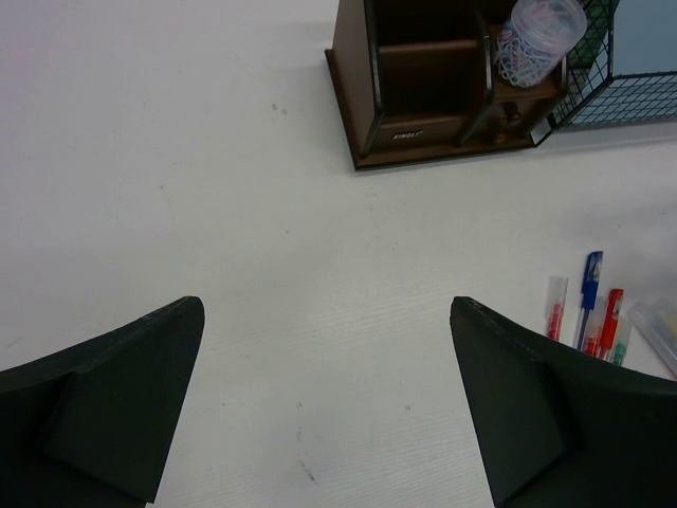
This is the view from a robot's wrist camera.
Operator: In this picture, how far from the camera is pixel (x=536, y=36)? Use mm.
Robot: Roughly 324 mm
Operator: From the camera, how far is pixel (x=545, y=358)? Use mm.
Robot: Roughly 86 mm
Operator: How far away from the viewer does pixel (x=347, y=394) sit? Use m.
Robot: Roughly 0.351 m
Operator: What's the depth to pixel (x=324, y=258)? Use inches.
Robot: Roughly 15.1 in
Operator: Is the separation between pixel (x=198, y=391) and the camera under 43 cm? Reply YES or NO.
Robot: YES
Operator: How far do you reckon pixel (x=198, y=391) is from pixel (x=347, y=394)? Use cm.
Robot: Roughly 12.3 cm
